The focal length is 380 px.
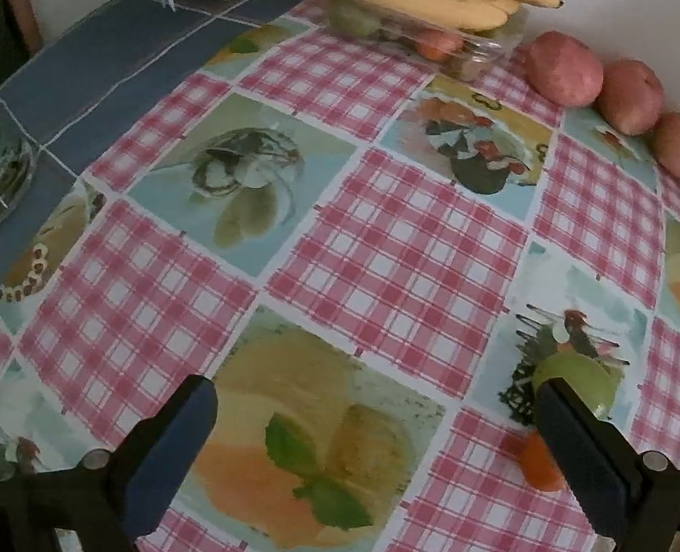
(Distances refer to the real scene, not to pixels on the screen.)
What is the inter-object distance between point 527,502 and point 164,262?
24.8 cm

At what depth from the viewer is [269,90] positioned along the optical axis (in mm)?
268

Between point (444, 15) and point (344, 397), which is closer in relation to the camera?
point (344, 397)

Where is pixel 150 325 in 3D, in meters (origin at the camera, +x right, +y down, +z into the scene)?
(-0.106, 0.028, 0.194)

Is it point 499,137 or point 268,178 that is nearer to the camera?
point 268,178

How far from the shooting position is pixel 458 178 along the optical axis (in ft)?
0.805

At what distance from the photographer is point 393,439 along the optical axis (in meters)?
0.180

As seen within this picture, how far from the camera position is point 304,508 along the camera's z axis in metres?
0.163

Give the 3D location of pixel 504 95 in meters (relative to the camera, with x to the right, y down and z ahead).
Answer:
(0.145, -0.163, 0.293)

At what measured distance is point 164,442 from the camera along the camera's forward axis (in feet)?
0.251

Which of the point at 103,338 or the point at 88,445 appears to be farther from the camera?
the point at 103,338

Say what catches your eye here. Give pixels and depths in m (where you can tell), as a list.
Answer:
- mandarin (540, 458)
- pear (583, 376): 0.162 m

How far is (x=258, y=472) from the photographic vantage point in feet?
0.554

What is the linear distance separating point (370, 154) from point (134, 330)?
0.185 meters

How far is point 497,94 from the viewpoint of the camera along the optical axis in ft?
0.958

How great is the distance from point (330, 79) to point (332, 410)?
24.1 centimetres

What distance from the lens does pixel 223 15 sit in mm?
321

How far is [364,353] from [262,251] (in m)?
0.081
